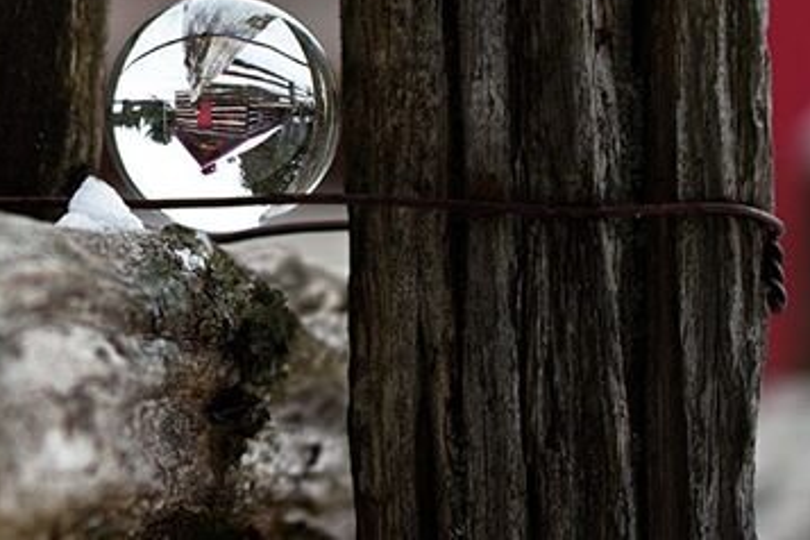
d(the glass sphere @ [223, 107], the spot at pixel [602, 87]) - 0.129 m
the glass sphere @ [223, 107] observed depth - 1.087 m
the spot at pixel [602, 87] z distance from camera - 1.065 m
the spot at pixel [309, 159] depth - 1.103 m
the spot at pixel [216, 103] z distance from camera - 1.087 m
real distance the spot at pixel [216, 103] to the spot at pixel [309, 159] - 0.041 m
